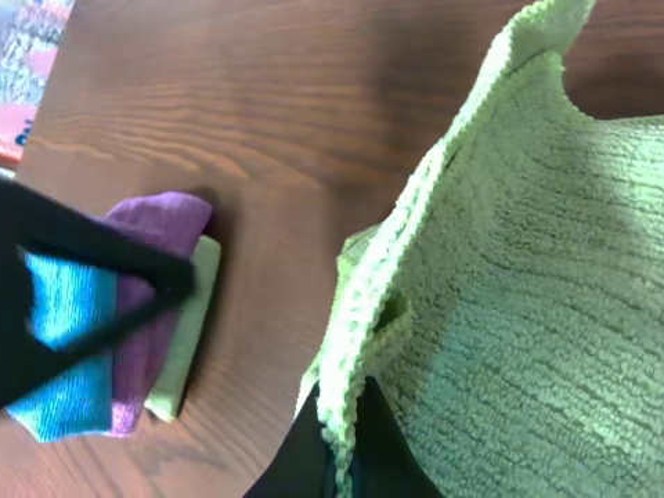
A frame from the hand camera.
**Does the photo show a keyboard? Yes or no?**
no

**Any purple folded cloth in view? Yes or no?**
yes

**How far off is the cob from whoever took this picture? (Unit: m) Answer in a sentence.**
I can't see the cob here.

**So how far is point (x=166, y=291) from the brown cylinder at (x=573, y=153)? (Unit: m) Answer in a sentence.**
I don't see a brown cylinder.

